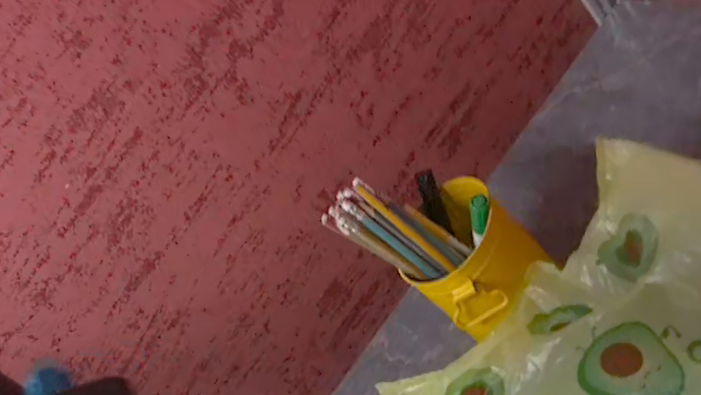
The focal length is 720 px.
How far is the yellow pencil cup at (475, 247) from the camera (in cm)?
52.1
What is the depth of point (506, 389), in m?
0.523
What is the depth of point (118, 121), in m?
0.642
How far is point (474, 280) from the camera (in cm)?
53.9
